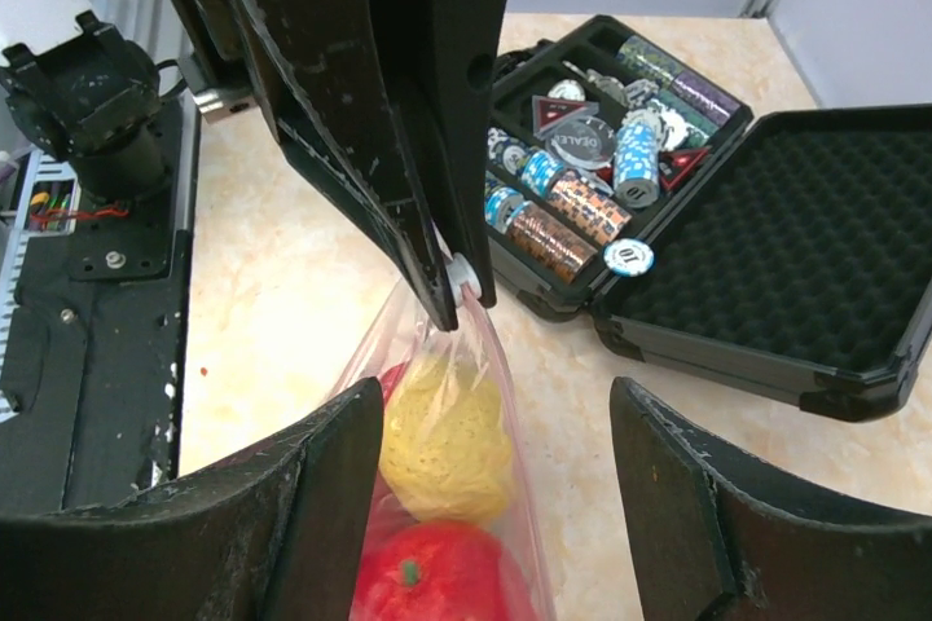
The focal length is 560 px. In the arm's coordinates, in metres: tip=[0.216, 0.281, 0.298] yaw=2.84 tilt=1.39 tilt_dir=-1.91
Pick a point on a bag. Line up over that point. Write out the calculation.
Bag: pixel (452, 566)
Going straight down, the gripper lands at: (455, 481)
Gap right in the picture ≈ 0.000 m
Gap up in the picture ≈ -0.034 m
Picture right, in the arm's axes = (cos(yaw), sin(yaw)) = (cos(2.84), sin(2.84)) = (-0.955, 0.297)
Picture up, in the arm's axes = (-sin(yaw), cos(yaw)) = (-0.297, -0.955)
Move = gap right · picture right + gap up · picture up = 0.000 · (-0.955, 0.297) + (-0.034) · (-0.297, -0.955) = (0.010, 0.032) m
Target = tip + move = (0.216, 0.281) + (0.010, 0.032) = (0.226, 0.313) m
Length of the move = √(0.010² + 0.032²) = 0.034 m
Lined up already (within 0.02 m)? 0.034 ≥ 0.02, so no
